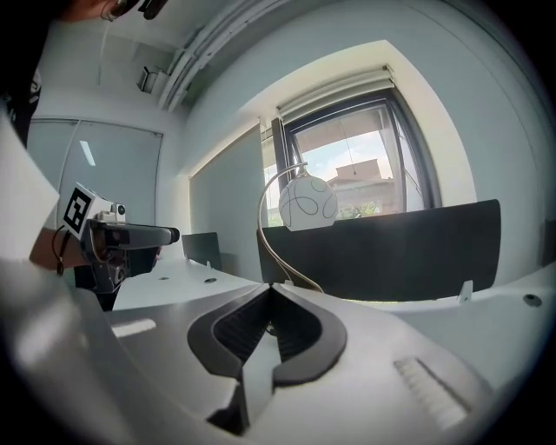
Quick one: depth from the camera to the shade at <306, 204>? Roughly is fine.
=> Roughly 0.23 meters
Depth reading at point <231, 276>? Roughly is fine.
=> Roughly 0.66 meters
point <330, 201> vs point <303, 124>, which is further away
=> Point <303, 124>
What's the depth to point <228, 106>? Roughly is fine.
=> Roughly 0.74 meters
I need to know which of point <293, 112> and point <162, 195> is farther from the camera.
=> Point <162, 195>
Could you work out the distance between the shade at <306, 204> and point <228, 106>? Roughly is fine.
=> Roughly 1.03 meters
